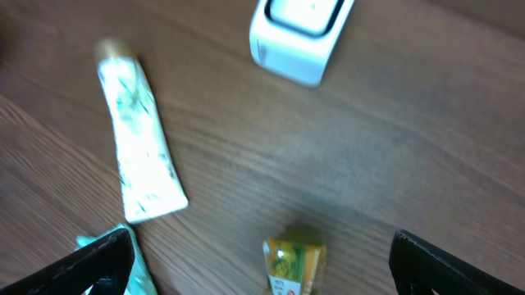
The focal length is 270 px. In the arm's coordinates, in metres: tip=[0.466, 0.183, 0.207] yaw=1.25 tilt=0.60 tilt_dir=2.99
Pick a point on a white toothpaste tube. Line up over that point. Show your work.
White toothpaste tube: at (153, 197)
Spot straight below the gripper: (282, 206)
Gap right in the image ≈ -0.146 m
Gap up in the image ≈ 0.008 m
Image right, in the arm's axes = (cos(yaw), sin(yaw)) = (cos(1.25), sin(1.25)) = (0.315, 0.949)
Image up, in the arm's axes = (-sin(yaw), cos(yaw)) = (-0.949, 0.315)
Move = gap right · image right + gap up · image up = -0.146 · (0.315, 0.949) + 0.008 · (-0.949, 0.315) = (-0.054, -0.136) m
Target = tip + move = (0.466, 0.183) + (-0.054, -0.136) = (0.412, 0.047) m
Distance to move = √((-0.054)² + (-0.136)²) = 0.146 m
Already lined up (within 0.02 m)? 0.146 ≥ 0.02, so no
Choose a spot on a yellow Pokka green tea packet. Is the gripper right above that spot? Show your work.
Yellow Pokka green tea packet: at (296, 250)
Spot straight below the gripper: (282, 206)
Gap right in the image ≈ 0.014 m
Gap up in the image ≈ -0.019 m
Image right, in the arm's axes = (cos(yaw), sin(yaw)) = (cos(1.25), sin(1.25)) = (0.315, 0.949)
Image up, in the arm's axes = (-sin(yaw), cos(yaw)) = (-0.949, 0.315)
Move = gap right · image right + gap up · image up = 0.014 · (0.315, 0.949) + (-0.019) · (-0.949, 0.315) = (0.022, 0.007) m
Target = tip + move = (0.466, 0.183) + (0.022, 0.007) = (0.488, 0.190) m
Distance to move = √(0.022² + 0.007²) = 0.023 m
Lined up (within 0.02 m)? 0.023 ≥ 0.02, so no
